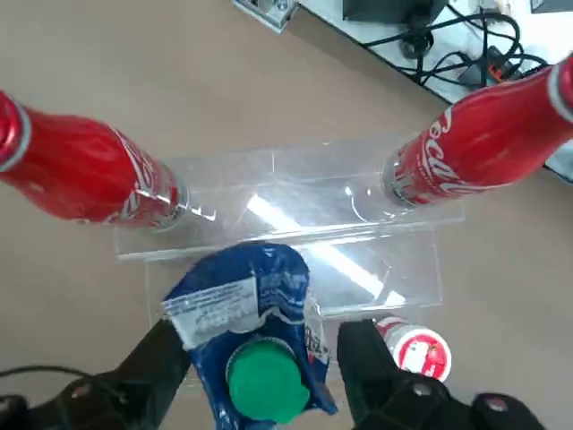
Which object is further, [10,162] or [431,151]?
[431,151]

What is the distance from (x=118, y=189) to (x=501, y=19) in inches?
20.46

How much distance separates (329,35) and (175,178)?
1.043ft

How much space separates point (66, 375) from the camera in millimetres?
410

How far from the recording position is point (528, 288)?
43.8 centimetres

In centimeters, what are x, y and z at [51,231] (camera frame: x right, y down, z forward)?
(-29.1, 1.6, 42.0)

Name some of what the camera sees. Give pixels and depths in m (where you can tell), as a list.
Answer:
- round green cap (261,385): 0.142 m
- milk carton (260,296)
- clear display stand (358,241)

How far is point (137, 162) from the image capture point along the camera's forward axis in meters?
0.178

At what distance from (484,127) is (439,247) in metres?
0.307

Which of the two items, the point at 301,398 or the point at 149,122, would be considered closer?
the point at 301,398

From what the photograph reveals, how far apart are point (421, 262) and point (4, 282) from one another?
0.481 meters

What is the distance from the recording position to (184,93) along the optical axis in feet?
1.436

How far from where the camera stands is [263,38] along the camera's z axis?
17.59 inches

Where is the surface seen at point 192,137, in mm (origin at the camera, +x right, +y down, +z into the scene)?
(-122, -102, 434)

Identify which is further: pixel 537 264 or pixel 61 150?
pixel 537 264

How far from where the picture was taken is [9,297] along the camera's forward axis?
0.412 m

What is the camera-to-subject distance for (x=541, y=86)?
130 millimetres

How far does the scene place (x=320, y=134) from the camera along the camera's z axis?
44.1 cm
